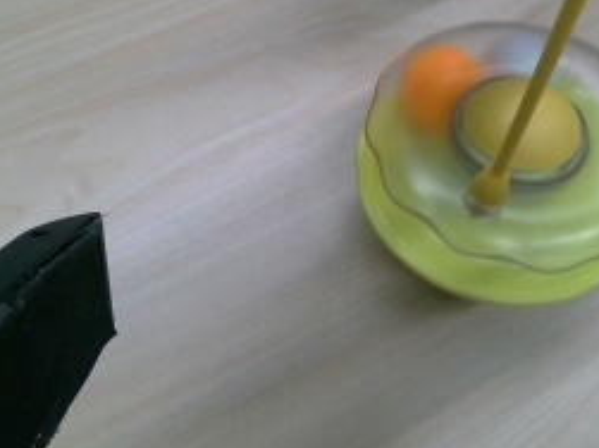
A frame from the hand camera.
Q1. the depth at the orange ball?
[a] 25.3 cm
[b] 15.3 cm
A1. [b] 15.3 cm

Q2. In the real world, how wide is the orange ball?
[a] 3.7 cm
[b] 1.8 cm
A2. [b] 1.8 cm

